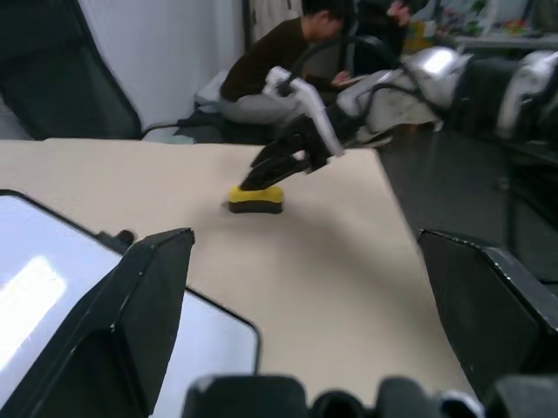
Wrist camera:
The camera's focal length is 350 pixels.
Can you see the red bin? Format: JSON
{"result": false}
At which pixel can you see an eraser, and how far away, in inches? Format: JSON
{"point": [255, 198], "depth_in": 16.4}
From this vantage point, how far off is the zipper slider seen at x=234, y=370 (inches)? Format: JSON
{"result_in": null}
